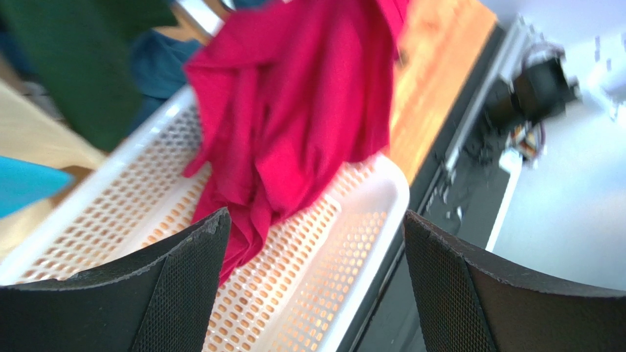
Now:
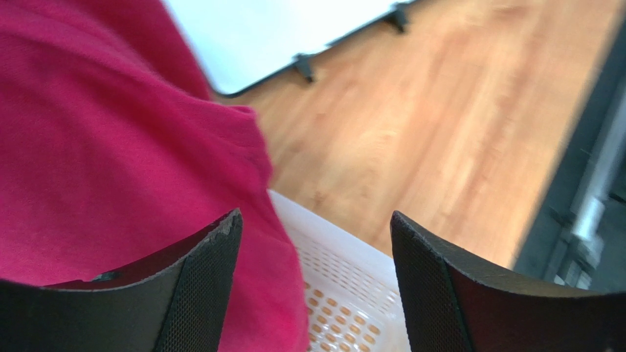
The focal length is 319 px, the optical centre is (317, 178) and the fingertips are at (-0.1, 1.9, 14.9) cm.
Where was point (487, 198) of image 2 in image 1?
[405, 138]
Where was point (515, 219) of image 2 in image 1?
[418, 154]
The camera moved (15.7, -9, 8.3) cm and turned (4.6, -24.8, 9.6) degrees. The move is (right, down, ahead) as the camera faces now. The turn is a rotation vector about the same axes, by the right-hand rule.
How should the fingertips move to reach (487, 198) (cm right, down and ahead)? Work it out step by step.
In image 1: (405, 138)
Lens distortion: small
With the camera's turn undone = (405, 138) rotated by (-4.6, 24.8, -9.6) degrees = (575, 126)
Parallax in x = 575 - 487 = 88 px
Pixels from centre = 575 - 317 = 258 px
Depth = (focal length · move right - pixels from centre · move ahead) / parallax = (319 · 15.7 - 258 · 8.3) / 88 = (5008.3 - 2141.4) / 88 = 2866.9 / 88 = 32.6 cm
Right of the camera = (x - centre x) · depth / focal length = (487 - 317) · 32.6 / 319 = 17.4 cm
Down from the camera = (y - centre y) · depth / focal length = (198 - 178) · 32.6 / 319 = 2.0 cm
Offset = (right, down, depth) - fingertips = (17.4, 2.0, 32.6) - (-0.1, 1.9, 14.9) = (17.5, 0.1, 17.7) cm
Is that point where the fingertips would close? no
